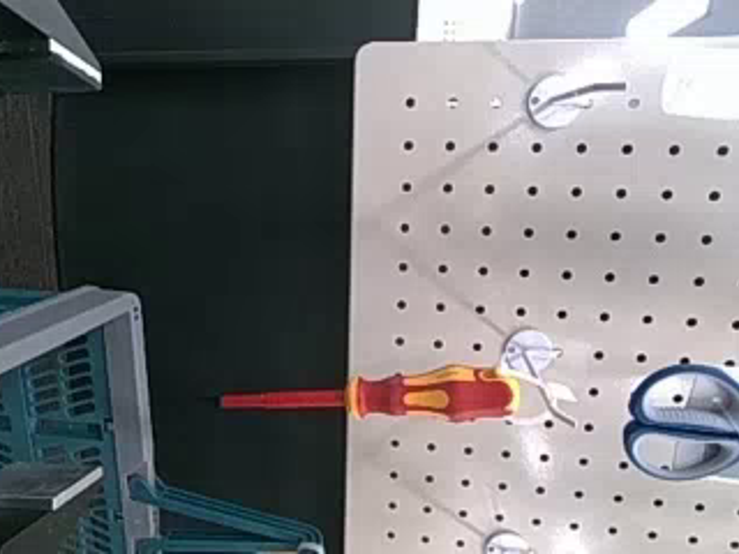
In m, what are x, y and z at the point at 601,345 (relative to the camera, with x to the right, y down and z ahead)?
(0.166, 0.049, 0.365)

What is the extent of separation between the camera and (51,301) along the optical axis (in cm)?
25.3

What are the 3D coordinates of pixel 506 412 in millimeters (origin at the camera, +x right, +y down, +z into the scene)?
(77, 77, 285)

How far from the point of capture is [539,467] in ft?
1.28

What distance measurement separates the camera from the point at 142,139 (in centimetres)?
39.5

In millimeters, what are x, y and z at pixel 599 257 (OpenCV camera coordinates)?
(158, -13, 353)

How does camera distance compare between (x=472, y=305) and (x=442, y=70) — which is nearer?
(x=442, y=70)

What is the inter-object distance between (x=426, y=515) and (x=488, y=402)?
0.18m

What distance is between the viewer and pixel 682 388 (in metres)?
0.36

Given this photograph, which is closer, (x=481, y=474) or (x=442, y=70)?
(x=442, y=70)

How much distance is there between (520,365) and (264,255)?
0.702 feet

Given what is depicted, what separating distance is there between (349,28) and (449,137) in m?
0.12

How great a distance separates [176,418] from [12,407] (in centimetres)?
15.1

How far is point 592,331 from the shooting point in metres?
0.36

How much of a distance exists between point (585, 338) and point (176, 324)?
324 mm

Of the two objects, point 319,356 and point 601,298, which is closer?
point 601,298

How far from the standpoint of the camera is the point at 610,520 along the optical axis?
1.288ft

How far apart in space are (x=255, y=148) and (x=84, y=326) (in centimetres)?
20.0

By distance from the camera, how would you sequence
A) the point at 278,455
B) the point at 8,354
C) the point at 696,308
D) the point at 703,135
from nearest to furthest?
the point at 8,354
the point at 703,135
the point at 696,308
the point at 278,455

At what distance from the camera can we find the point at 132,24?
1.275 feet

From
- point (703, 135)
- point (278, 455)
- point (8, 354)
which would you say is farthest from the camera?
point (278, 455)

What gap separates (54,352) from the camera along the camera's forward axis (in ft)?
0.97

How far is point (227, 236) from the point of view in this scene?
1.312 feet
